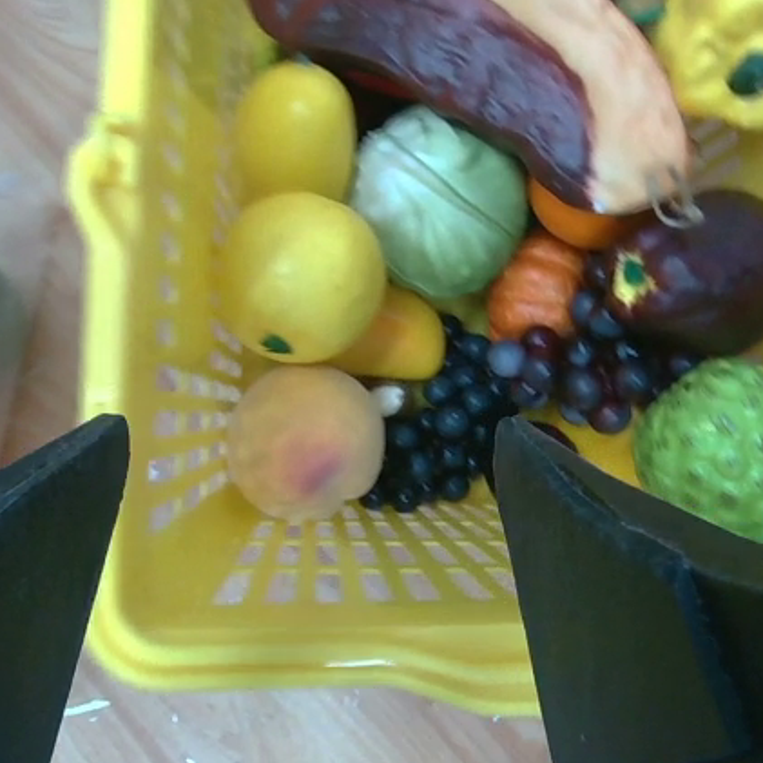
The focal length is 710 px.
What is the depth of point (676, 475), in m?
0.300
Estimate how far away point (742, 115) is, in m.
0.320
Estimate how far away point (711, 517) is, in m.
0.297
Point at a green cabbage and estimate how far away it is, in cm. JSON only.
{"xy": [439, 200], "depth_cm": 33.9}
